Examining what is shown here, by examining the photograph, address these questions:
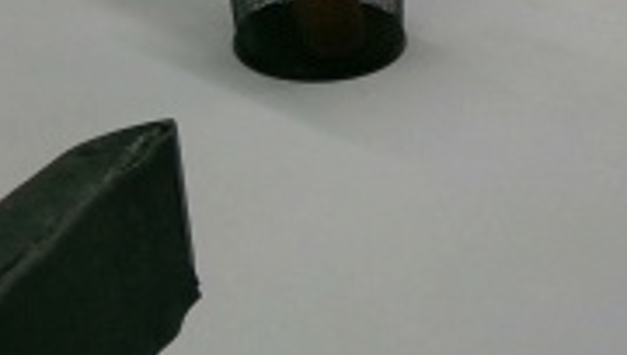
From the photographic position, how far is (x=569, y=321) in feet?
0.707

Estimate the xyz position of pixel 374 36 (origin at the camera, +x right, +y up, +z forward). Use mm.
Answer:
(28, 64, 342)

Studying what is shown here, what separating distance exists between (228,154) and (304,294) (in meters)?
0.083

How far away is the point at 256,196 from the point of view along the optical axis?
0.277 m

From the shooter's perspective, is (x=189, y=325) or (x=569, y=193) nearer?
(x=189, y=325)

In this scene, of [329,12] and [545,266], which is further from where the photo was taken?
[329,12]

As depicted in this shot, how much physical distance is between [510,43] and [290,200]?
0.160 m

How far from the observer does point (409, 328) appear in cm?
22.0

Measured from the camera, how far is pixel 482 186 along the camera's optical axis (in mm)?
272

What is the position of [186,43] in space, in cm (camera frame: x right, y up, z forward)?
(-6.0, 6.6, 38.2)

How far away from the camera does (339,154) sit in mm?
295

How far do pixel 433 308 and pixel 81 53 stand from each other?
0.228m

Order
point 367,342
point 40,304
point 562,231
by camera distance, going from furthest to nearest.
point 562,231 > point 367,342 > point 40,304

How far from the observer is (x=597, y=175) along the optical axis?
272 millimetres

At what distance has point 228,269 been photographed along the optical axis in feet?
0.809

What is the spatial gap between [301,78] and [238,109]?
3.4cm

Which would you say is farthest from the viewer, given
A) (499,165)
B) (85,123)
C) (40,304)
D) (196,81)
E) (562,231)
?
(196,81)

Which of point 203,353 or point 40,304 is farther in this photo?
point 203,353

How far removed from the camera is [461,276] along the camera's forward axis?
235mm

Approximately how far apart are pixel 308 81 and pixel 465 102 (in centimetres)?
7.1

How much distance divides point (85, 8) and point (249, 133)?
0.525 ft

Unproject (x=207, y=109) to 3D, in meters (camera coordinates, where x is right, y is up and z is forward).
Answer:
(-0.042, 0.029, 0.329)

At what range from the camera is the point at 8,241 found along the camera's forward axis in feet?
0.234
